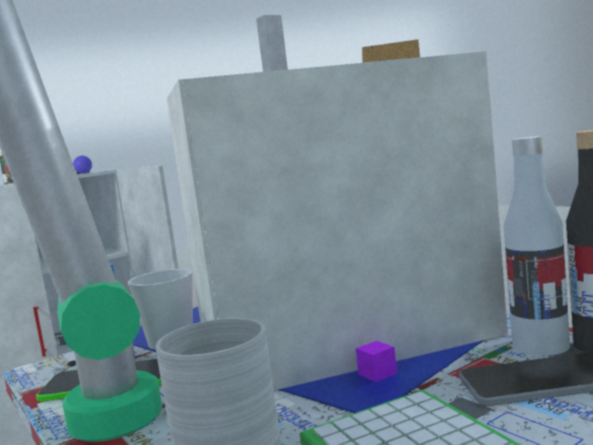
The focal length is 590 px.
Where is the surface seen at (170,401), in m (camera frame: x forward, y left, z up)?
(0.456, 0.097, -0.138)

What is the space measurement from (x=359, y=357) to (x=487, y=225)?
0.211 metres

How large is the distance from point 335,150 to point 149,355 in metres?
0.388

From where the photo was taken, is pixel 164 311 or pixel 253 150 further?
pixel 164 311

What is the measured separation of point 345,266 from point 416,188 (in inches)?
4.57

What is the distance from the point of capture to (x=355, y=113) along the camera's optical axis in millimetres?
615

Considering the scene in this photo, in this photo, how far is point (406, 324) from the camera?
65.6 cm

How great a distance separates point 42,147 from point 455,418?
0.430 m

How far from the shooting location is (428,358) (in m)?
0.654

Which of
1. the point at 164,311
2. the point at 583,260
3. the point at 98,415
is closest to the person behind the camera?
the point at 98,415

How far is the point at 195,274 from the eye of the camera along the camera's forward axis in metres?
0.755

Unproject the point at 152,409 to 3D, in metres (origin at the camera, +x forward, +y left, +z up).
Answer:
(0.587, 0.143, -0.185)

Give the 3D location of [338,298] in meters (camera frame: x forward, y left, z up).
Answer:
(0.631, -0.045, -0.081)

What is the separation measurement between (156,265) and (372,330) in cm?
142.3

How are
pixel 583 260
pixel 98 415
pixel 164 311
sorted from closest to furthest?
pixel 98 415, pixel 583 260, pixel 164 311

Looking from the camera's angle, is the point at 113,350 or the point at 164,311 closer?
the point at 113,350

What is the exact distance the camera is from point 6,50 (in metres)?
0.517

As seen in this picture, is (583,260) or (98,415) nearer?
(98,415)

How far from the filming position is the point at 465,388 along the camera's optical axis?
0.574m

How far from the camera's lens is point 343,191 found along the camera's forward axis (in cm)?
62.0

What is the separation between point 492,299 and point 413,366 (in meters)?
0.130

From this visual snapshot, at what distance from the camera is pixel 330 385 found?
0.617 m

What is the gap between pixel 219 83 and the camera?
57.4cm
